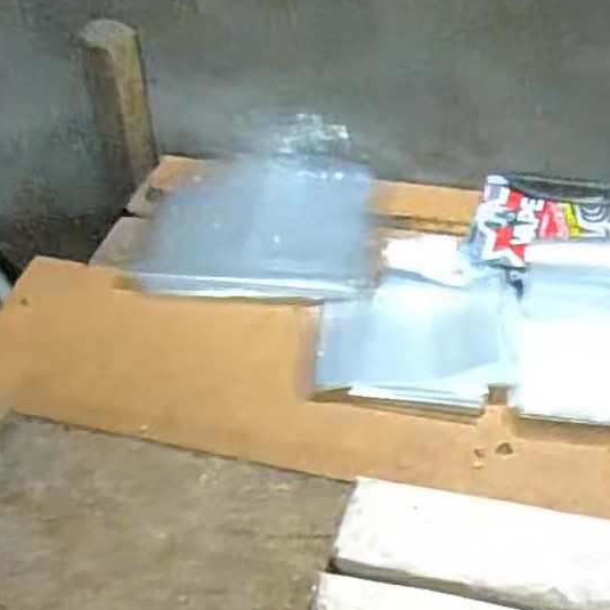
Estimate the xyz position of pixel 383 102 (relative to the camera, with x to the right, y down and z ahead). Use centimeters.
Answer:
(8.2, -21.0, 87.7)

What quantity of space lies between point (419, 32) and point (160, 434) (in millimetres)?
449

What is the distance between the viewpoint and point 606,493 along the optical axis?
25.41 inches

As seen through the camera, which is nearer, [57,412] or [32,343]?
[57,412]

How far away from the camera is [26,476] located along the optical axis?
68.8 centimetres

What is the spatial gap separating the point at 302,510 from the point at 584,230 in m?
0.40

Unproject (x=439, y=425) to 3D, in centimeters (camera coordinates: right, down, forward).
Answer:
(11.4, 10.3, 69.5)

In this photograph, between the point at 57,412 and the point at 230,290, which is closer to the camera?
the point at 57,412

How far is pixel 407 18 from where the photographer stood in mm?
802

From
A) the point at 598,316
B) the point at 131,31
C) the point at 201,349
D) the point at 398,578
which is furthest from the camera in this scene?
the point at 131,31

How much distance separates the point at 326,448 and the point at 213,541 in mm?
124

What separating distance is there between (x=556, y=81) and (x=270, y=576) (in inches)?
20.47

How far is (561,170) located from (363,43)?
237 mm

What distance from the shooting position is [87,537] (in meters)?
0.64

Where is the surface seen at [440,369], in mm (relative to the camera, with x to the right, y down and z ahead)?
(122, 58, 737)

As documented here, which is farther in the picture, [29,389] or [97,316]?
[97,316]

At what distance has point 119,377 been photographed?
30.70 inches

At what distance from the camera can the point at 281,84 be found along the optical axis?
0.91m

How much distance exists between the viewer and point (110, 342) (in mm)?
825

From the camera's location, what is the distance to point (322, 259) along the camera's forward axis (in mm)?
862

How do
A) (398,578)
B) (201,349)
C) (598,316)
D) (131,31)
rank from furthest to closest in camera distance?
(131,31), (201,349), (598,316), (398,578)

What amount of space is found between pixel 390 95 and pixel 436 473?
407mm

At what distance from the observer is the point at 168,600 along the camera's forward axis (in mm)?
604
